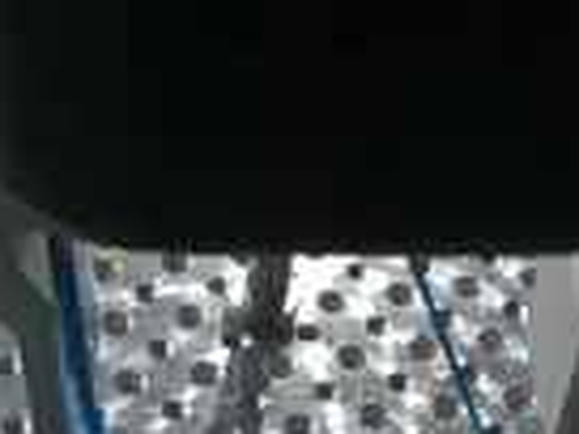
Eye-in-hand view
depth from camera for the post located at 266,295
Approx. 33.6 centimetres
I'd like the distance from the camera to the spot at pixel 274,321.
Approx. 34.1 centimetres
From this vantage point, how far off is the spot at pixel 172,431?
Approx. 31.5 centimetres
From where this photo was taken, how far away is the spot at pixel 176,363?
Approx. 33.1 centimetres
Say the depth of the spot at pixel 372,312.
Approx. 35.3 centimetres
